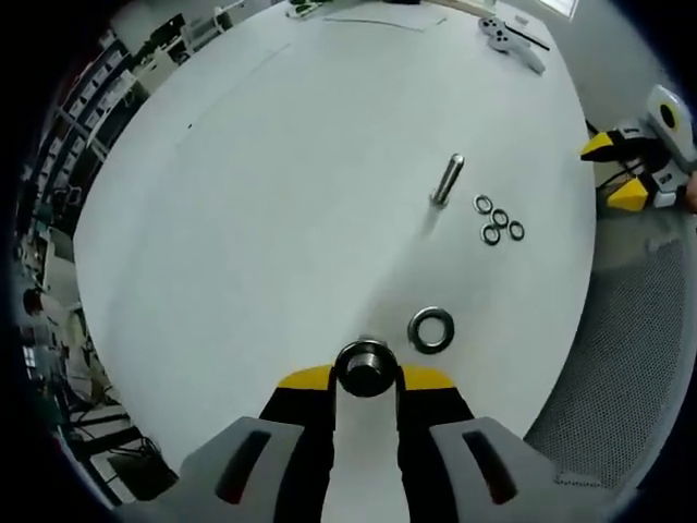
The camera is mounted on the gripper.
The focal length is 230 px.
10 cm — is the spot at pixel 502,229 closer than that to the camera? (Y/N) N.
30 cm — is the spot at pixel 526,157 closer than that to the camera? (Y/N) Y.
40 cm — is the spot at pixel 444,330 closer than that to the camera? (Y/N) Y.
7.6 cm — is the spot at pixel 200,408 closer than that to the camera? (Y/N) N.
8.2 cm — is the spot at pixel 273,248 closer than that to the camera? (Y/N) N.
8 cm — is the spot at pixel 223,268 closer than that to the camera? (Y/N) N.
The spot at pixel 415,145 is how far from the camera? 20.1 cm.
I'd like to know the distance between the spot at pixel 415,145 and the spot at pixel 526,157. 13.4 cm.
